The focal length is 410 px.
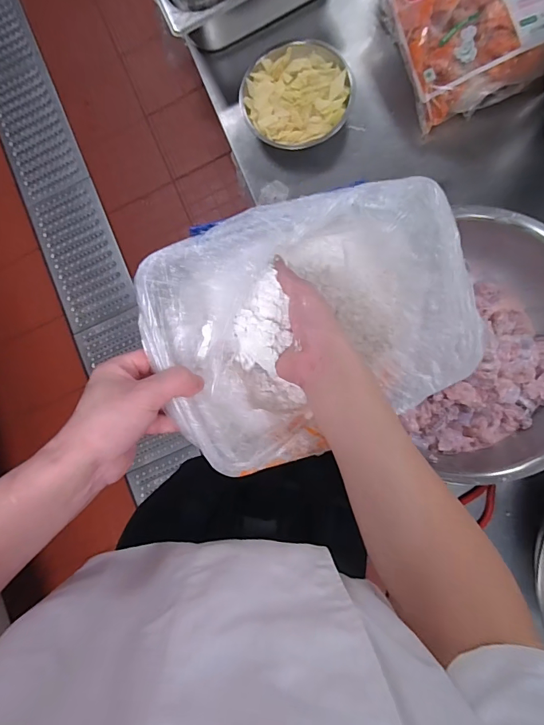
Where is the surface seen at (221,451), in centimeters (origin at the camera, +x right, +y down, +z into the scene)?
(-4.4, 7.7, 35.3)

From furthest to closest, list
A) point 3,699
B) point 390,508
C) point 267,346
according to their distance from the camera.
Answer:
point 267,346, point 390,508, point 3,699

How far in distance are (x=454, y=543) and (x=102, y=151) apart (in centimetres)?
174.6

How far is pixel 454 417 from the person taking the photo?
585 millimetres

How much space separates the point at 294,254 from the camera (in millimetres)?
446

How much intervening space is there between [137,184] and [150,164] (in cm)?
8.9

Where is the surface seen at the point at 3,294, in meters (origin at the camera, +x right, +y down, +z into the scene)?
(-1.131, -0.288, 1.708)

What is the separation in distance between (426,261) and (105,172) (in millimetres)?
1540

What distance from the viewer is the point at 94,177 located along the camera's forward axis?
5.079 feet

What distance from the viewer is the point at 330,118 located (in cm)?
65.3

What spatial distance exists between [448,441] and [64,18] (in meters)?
2.067

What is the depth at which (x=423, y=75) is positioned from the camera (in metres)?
0.608

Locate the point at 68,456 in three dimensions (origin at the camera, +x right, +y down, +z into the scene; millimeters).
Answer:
(-138, 64, 276)

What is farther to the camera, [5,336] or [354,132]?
[5,336]

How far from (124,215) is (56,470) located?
146.7 cm

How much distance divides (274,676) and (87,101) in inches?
76.10

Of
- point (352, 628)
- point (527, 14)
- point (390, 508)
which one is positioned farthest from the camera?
point (527, 14)

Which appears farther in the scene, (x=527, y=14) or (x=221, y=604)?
(x=527, y=14)

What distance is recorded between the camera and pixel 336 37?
0.703 meters

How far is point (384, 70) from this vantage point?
67.4 cm

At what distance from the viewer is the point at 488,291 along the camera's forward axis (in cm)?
60.1

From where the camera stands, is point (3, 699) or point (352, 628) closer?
point (3, 699)

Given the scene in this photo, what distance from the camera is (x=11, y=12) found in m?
1.633
